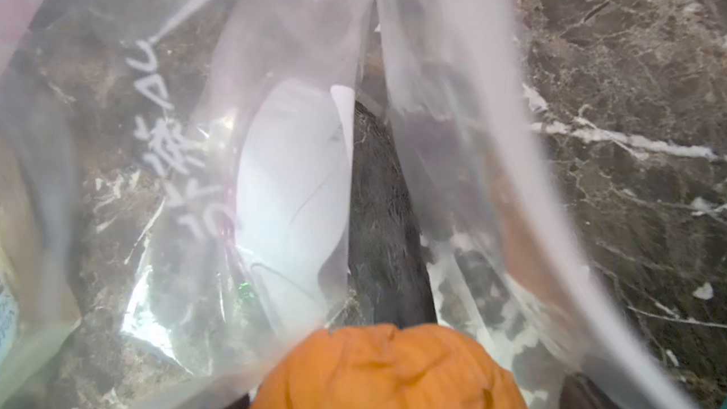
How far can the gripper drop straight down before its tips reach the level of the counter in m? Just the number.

0.123

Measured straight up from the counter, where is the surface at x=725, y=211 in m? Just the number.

0.000

